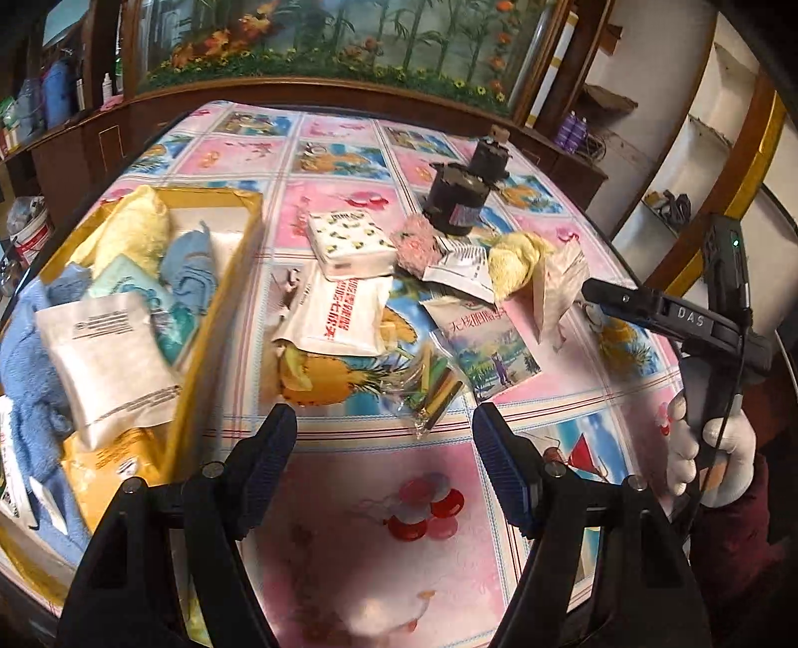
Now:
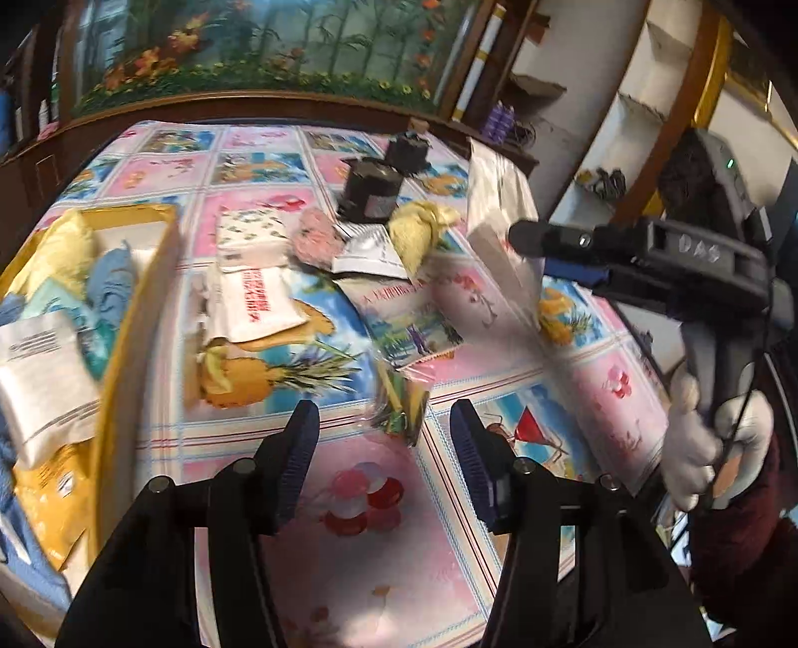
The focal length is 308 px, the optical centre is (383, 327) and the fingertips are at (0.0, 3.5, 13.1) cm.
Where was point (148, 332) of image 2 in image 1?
[226, 322]
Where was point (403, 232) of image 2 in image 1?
[502, 262]
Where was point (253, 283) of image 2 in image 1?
[347, 287]
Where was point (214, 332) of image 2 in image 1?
[299, 329]
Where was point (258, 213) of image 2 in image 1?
[352, 216]
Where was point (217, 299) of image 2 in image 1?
[304, 296]
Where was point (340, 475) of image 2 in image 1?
[408, 483]
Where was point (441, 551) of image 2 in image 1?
[486, 563]
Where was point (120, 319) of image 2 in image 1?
[198, 305]
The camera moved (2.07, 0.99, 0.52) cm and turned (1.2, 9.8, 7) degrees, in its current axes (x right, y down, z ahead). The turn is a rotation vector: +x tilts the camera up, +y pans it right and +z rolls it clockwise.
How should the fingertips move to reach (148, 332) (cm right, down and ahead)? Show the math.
In image 1: (226, 322)
Lens distortion: significant, but it mostly cancels in the depth
Corrected for the turn = (226, 322) rotated by (-1.2, -9.8, -7) degrees = (154, 353)
Shift in y = 353 − 332 = 21 px
Pixels from centre = 353 − 327 = 26 px
Depth = (focal length × move down − pixels from centre × move ahead) / shift = (308 × 0.99 − 26 × 0.52) / 21 = (304.92 − 13.52) / 21 = 291.4 / 21 = 13.9 cm
Right of the camera ≈ -13.5 cm
Down from the camera ≈ 0.3 cm
Offset = (right, down, depth) − fingertips = (-13.5, 0.3, 13.9) − (0.0, 3.5, 13.1) = (-13.5, -3.2, 0.8) cm
Would the fingertips close on that exact spot? no
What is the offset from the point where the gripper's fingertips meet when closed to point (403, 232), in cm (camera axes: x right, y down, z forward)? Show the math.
In image 1: (502, 262)
Lens distortion: too large to triangulate
Depth by eye ≈ 25.7 cm
Right of the camera ≈ 1.7 cm
Down from the camera ≈ -8.2 cm
Offset = (right, down, depth) − fingertips = (1.7, -8.2, 25.7) − (0.0, 3.5, 13.1) = (1.7, -11.7, 12.6) cm
Would the fingertips close on that exact spot? no
